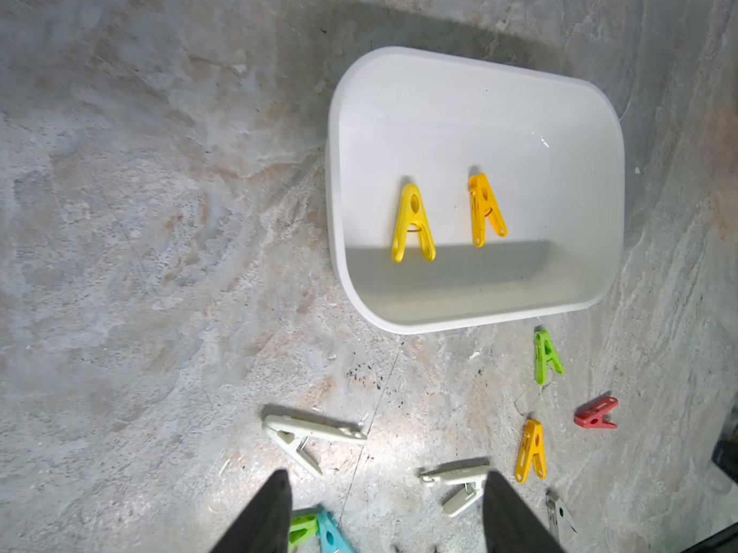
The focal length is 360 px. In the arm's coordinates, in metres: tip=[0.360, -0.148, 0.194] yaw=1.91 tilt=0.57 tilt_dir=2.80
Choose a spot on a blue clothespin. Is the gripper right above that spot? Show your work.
Blue clothespin: at (331, 541)
Where the gripper would land: (293, 344)
Error right in the picture ≈ 0.026 m
Error up in the picture ≈ -0.145 m
Picture right, in the arm's axes = (cos(yaw), sin(yaw)) = (cos(1.91), sin(1.91)) = (-0.333, 0.943)
Picture up, in the arm's axes = (-sin(yaw), cos(yaw)) = (-0.943, -0.333)
Move = error right × picture right + error up × picture up = 0.026 × (-0.333, 0.943) + (-0.145) × (-0.943, -0.333) = (0.128, 0.073) m
Target = tip + move = (0.360, -0.148) + (0.128, 0.073) = (0.488, -0.075) m
Length of the move = √(0.128² + 0.073²) = 0.147 m
Lined up (within 0.02 m)? 0.147 ≥ 0.02, so no
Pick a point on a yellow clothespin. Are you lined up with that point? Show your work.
Yellow clothespin: at (410, 215)
Where the gripper would land: (293, 344)
Error right in the picture ≈ 0.090 m
Error up in the picture ≈ 0.091 m
Picture right, in the arm's axes = (cos(yaw), sin(yaw)) = (cos(1.91), sin(1.91)) = (-0.333, 0.943)
Picture up, in the arm's axes = (-sin(yaw), cos(yaw)) = (-0.943, -0.333)
Move = error right × picture right + error up × picture up = 0.090 × (-0.333, 0.943) + 0.091 × (-0.943, -0.333) = (-0.116, 0.055) m
Target = tip + move = (0.360, -0.148) + (-0.116, 0.055) = (0.244, -0.093) m
Length of the move = √((-0.116)² + 0.055²) = 0.128 m
Lined up (within 0.02 m)? 0.128 ≥ 0.02, so no
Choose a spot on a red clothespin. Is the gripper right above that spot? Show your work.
Red clothespin: at (589, 418)
Where the gripper would land: (293, 344)
Error right in the picture ≈ 0.296 m
Error up in the picture ≈ -0.095 m
Picture right, in the arm's axes = (cos(yaw), sin(yaw)) = (cos(1.91), sin(1.91)) = (-0.333, 0.943)
Picture up, in the arm's axes = (-sin(yaw), cos(yaw)) = (-0.943, -0.333)
Move = error right × picture right + error up × picture up = 0.296 × (-0.333, 0.943) + (-0.095) × (-0.943, -0.333) = (-0.009, 0.311) m
Target = tip + move = (0.360, -0.148) + (-0.009, 0.311) = (0.351, 0.163) m
Length of the move = √((-0.009)² + 0.311²) = 0.311 m
Lined up (within 0.02 m)? 0.311 ≥ 0.02, so no
